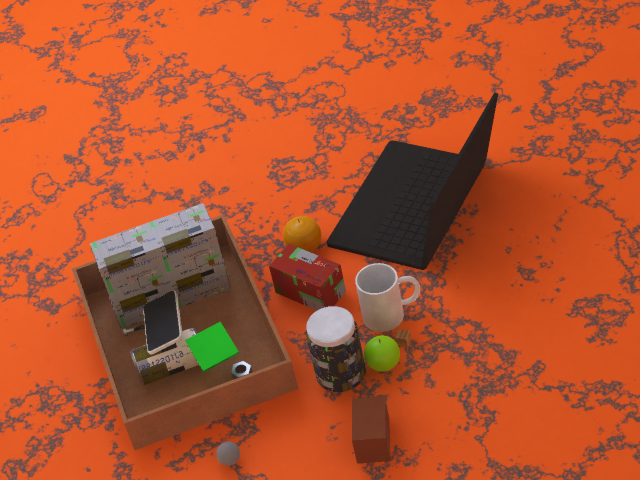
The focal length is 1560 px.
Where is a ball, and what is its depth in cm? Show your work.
Location: (228, 453)
Opposite edges: (220, 462), (236, 445)
Size in pixels = √((236 − 220)² + (462 − 445)²) = 23 px
True size ≈ 4.0 cm
Distance from the camera = focal length × true size / size in pixels = 1560 × 4.0 / 23 = 271.3 cm
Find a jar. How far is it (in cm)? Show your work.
Location: (335, 349)
Opposite edges: (326, 307), (345, 390)
Size in pixels = √((345 − 326)² + (390 − 307)²) = 85 px
True size ≈ 15.0 cm
Distance from the camera = focal length × true size / size in pixels = 1560 × 15.0 / 85 = 275.3 cm
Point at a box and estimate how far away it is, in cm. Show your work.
Location: (161, 263)
Opposite edges: (105, 286), (218, 244)
Size in pixels = √((218 − 105)² + (286 − 244)²) = 121 px
True size ≈ 21.5 cm
Distance from the camera = focal length × true size / size in pixels = 1560 × 21.5 / 121 = 277.2 cm
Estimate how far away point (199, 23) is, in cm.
348.7
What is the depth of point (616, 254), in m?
2.813
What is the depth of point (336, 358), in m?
2.617
